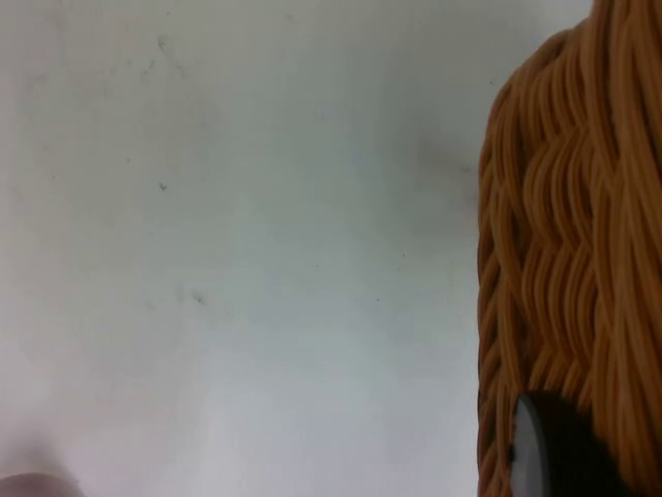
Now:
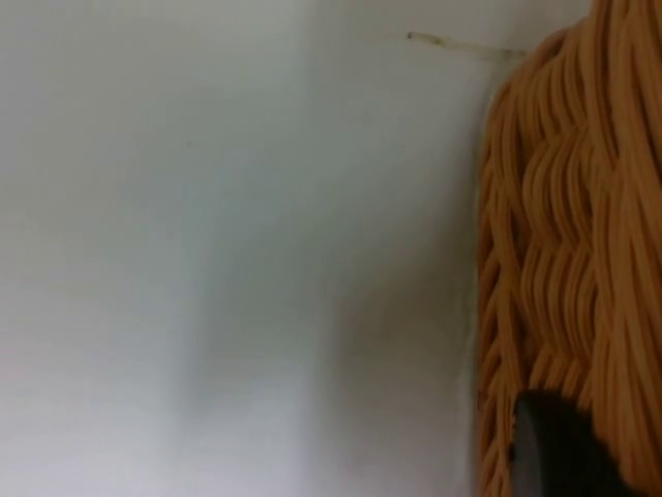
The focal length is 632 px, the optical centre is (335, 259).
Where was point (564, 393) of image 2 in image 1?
on the gripper
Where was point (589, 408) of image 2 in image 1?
on the gripper
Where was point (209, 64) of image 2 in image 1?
out of view
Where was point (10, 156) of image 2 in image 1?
out of view
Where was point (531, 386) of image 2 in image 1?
on the gripper
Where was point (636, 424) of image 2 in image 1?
on the gripper
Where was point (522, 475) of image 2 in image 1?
on the gripper
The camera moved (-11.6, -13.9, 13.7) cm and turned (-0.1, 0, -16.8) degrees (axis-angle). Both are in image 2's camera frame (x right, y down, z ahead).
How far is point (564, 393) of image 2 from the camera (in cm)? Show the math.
Match in image 1: it moves with the camera, so can't triangulate
Depth ≈ 11.1 cm
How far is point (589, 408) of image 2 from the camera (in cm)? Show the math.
Match in image 1: it moves with the camera, so can't triangulate
Depth ≈ 10.3 cm
